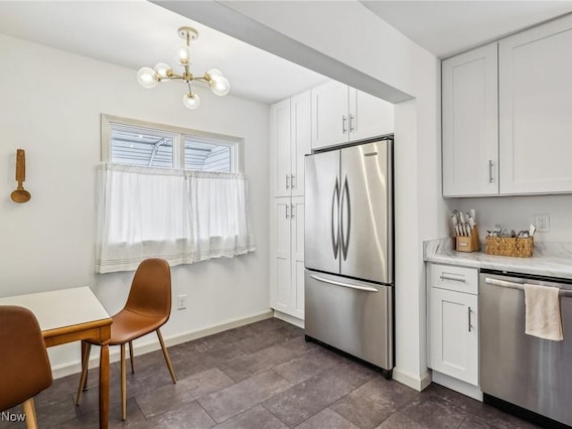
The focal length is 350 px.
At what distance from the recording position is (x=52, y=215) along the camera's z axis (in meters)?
2.68

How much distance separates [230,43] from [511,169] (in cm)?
220

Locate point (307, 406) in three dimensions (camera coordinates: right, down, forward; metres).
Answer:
(0.14, 1.25, 2.27)

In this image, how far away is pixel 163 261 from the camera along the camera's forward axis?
2.56 meters

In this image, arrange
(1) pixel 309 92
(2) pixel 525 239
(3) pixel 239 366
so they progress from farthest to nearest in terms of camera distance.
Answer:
(1) pixel 309 92 > (3) pixel 239 366 > (2) pixel 525 239

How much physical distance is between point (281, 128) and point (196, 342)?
237 centimetres

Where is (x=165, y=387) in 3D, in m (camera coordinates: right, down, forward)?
(-0.86, 1.24, 2.52)

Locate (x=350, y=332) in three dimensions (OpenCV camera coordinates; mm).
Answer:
(529, 960, 2819)

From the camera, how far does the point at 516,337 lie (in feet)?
6.78

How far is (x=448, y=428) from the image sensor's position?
79.6 inches

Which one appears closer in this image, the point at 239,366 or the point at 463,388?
the point at 463,388

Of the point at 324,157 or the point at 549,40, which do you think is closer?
the point at 549,40

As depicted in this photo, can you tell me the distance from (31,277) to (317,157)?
2.41 m

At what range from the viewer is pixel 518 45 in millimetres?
2302

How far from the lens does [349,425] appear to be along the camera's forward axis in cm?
207

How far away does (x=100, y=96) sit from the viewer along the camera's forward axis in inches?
114

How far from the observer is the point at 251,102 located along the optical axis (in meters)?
3.86

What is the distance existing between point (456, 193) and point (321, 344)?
1.76 metres

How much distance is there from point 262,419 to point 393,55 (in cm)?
245

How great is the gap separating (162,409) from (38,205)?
1.72 m

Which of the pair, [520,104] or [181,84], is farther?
[181,84]

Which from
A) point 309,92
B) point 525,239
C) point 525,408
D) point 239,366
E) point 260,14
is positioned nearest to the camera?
point 260,14

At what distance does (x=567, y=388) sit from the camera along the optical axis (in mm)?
1890
